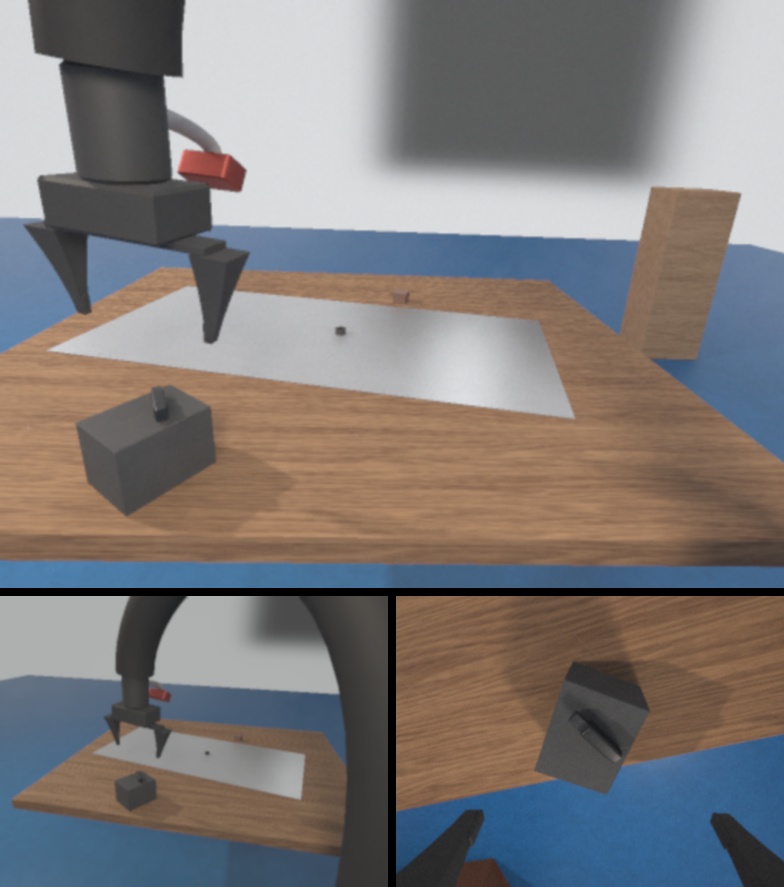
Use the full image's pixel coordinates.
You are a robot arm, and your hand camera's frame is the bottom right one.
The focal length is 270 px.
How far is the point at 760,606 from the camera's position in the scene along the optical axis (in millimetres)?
206

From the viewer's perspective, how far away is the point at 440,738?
27.1cm

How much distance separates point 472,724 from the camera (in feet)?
0.861

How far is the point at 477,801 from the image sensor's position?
3.636 feet

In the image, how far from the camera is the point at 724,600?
205mm

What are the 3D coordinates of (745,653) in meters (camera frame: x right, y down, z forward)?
(0.125, -0.071, 0.221)

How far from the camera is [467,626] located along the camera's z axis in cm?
22.1

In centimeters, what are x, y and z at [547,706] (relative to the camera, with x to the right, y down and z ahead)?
(-3.9, -3.2, 25.0)

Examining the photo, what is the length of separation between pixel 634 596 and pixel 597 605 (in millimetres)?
29

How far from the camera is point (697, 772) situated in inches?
39.31

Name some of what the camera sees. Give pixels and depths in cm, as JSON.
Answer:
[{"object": "box", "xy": [602, 707], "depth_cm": 18.7}, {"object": "plug", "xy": [596, 738], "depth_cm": 18.3}]

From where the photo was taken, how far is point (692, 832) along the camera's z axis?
113.2cm
